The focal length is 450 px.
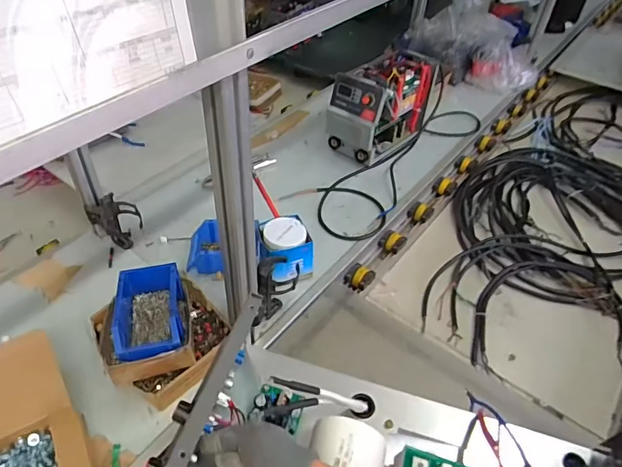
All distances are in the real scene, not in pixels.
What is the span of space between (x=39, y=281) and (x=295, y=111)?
36.96 inches

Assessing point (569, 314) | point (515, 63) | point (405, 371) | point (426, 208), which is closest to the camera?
point (405, 371)

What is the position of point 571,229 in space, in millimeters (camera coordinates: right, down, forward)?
(726, -12, 1298)

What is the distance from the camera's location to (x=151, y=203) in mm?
1103

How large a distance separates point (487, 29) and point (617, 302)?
1050mm

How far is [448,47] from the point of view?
5.627 ft

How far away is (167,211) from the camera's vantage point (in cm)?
108.5

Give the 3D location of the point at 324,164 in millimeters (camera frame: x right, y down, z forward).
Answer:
(37, -196, 1272)

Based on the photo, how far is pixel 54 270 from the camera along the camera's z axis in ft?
3.04

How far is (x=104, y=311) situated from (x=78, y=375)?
0.12 metres

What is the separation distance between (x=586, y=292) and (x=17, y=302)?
4.136 ft

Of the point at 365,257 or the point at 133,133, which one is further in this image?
the point at 133,133

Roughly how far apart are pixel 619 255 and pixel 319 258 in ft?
2.75

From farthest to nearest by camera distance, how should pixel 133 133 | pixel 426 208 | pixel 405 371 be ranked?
pixel 133 133, pixel 426 208, pixel 405 371

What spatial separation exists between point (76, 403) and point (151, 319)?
0.589 ft

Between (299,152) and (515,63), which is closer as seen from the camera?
(299,152)

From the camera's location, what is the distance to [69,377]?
76.0cm

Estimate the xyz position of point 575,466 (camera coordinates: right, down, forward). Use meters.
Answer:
(0.288, 0.255, 0.509)

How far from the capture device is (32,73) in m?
0.32

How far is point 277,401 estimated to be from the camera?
0.51 metres

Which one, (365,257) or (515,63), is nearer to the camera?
(365,257)

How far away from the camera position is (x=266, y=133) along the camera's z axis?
54.65 inches

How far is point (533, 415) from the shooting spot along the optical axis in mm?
785
